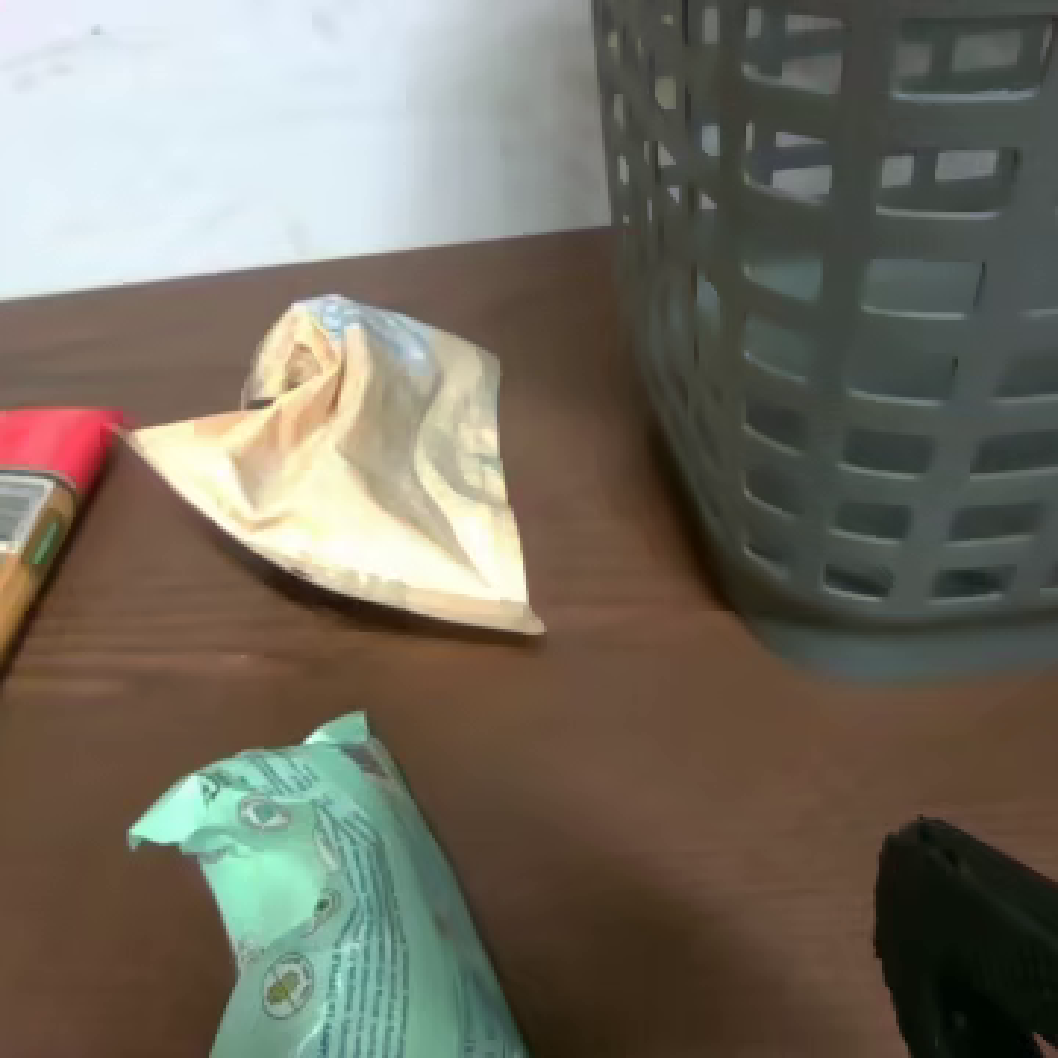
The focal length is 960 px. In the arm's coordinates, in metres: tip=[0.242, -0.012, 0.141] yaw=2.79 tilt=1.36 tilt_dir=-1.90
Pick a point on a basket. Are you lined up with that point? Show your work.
Basket: pixel (983, 204)
Spot straight below the gripper: below the picture
Gap right in the picture: about 0.118 m
Gap up in the picture: about 0.139 m
Picture right, in the arm's axes = (cos(yaw), sin(yaw)) = (cos(2.79), sin(2.79)) = (-0.939, 0.344)
Picture up, in the arm's axes = (-sin(yaw), cos(yaw)) = (-0.344, -0.939)
Move = gap right * picture right + gap up * picture up = 0.118 * (-0.939, 0.344) + 0.139 * (-0.344, -0.939) = (-0.159, -0.090) m
New position = tip + move = (0.242, -0.012) + (-0.159, -0.090) = (0.083, -0.102) m
Distance to move = sqrt((-0.159)^2 + (-0.090)^2) = 0.183 m
Lined up (within 0.02 m)? 0.183 >= 0.02, so no
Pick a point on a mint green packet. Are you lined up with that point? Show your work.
Mint green packet: pixel (362, 968)
Spot straight below the gripper: below the picture
Gap right in the picture: about -0.021 m
Gap up in the picture: about 0.046 m
Picture right, in the arm's axes = (cos(yaw), sin(yaw)) = (cos(2.79), sin(2.79)) = (-0.939, 0.344)
Picture up, in the arm's axes = (-sin(yaw), cos(yaw)) = (-0.344, -0.939)
Move = gap right * picture right + gap up * picture up = -0.021 * (-0.939, 0.344) + 0.046 * (-0.344, -0.939) = (0.004, -0.050) m
New position = tip + move = (0.242, -0.012) + (0.004, -0.050) = (0.246, -0.062) m
Distance to move = sqrt(0.004^2 + (-0.050)^2) = 0.050 m
Lined up (within 0.02 m)? 0.050 >= 0.02, so no
